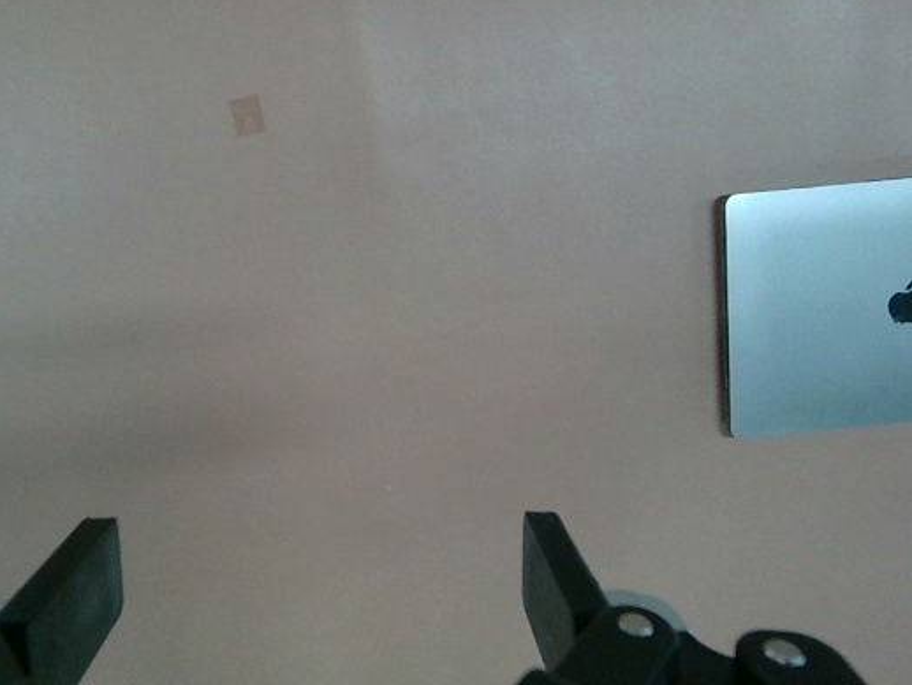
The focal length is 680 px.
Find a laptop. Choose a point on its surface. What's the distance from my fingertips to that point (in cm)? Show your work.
Where the fingertips would meet: at (325, 528), depth ≈ 16.4 cm
Laptop: at (823, 284), depth ≈ 57.2 cm
Ahead = object depth - fingertip depth = 57.2 - 16.4 = 40.8 cm
Right of the fingertips ≈ 39.5 cm
Down from the fingertips ≈ -5.0 cm
Total distance = sqrt(ahead^2 + right^2 + down^2) = sqrt(40.8^2 + 39.5^2 + (-5.0)^2) = 57.0 cm
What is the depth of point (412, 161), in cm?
55.5
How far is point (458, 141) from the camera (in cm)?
55.4
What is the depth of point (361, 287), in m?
0.56
